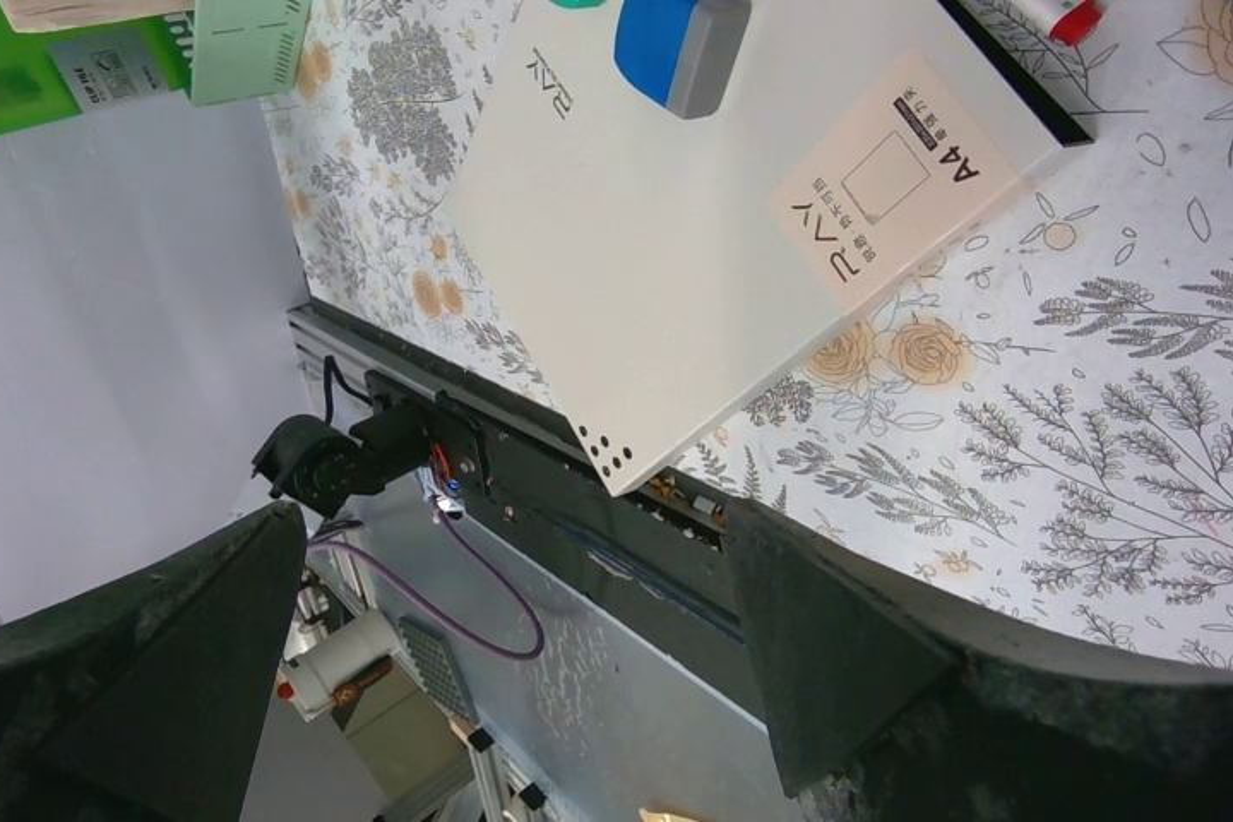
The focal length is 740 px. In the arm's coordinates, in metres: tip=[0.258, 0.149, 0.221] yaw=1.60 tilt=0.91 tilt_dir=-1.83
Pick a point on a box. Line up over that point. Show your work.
Box: pixel (689, 244)
Going straight down, the gripper lands at: (1001, 234)
Offset right in the picture ≈ -0.123 m
Offset up in the picture ≈ -0.042 m
Picture right, in the arm's axes = (cos(yaw), sin(yaw)) = (cos(1.60), sin(1.60)) = (-0.029, 1.000)
Picture up, in the arm's axes = (-sin(yaw), cos(yaw)) = (-1.000, -0.029)
Move = offset right × picture right + offset up × picture up = -0.123 × (-0.029, 1.000) + (-0.042) × (-1.000, -0.029) = (0.046, -0.122) m
New position = tip + move = (0.258, 0.149) + (0.046, -0.122) = (0.304, 0.027) m
Distance to move = √(0.046² + (-0.122)²) = 0.130 m
Lined up to begin with (within 0.02 m)? 0.130 ≥ 0.02, so no
